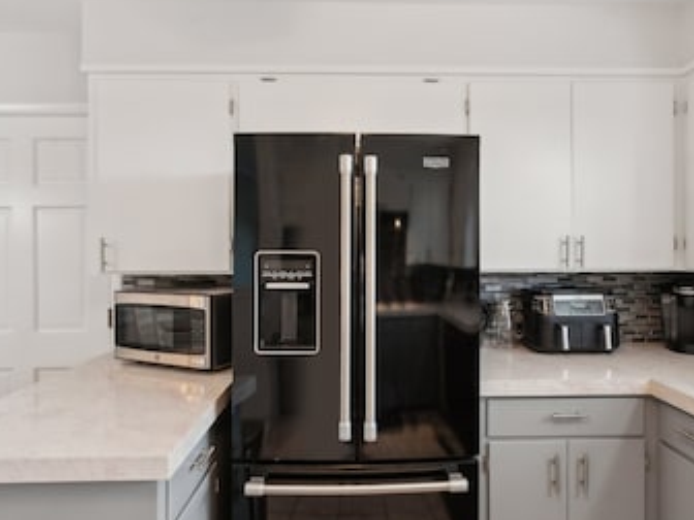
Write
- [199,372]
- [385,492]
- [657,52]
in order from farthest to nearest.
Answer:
1. [657,52]
2. [199,372]
3. [385,492]

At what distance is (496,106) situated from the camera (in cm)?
245

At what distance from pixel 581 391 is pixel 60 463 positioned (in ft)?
5.33

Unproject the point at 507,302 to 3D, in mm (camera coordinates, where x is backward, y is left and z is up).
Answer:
(-2674, -759, -203)

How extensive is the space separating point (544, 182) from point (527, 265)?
36 cm

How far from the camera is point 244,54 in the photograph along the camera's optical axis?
8.11 feet

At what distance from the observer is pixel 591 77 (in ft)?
8.07

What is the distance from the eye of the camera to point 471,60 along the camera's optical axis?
2.48 m

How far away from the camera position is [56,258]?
2.86 metres

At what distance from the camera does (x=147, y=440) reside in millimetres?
1344

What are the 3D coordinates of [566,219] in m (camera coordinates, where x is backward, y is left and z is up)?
(-2.44, -0.95, 0.17)

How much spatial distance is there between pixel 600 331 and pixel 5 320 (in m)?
2.78

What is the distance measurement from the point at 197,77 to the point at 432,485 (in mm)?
1842

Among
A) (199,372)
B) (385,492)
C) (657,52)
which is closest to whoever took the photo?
(385,492)

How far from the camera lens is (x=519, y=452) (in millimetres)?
2005

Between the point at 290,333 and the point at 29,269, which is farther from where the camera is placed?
the point at 29,269

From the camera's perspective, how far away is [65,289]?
2859 mm

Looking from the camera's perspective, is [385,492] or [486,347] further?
[486,347]

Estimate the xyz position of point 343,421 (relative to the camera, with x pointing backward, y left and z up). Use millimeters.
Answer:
(-1751, 7, -502)

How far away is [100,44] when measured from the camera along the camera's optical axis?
247cm

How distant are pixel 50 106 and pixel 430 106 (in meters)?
1.80

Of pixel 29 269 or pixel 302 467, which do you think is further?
pixel 29 269

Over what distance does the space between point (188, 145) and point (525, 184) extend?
4.67 ft
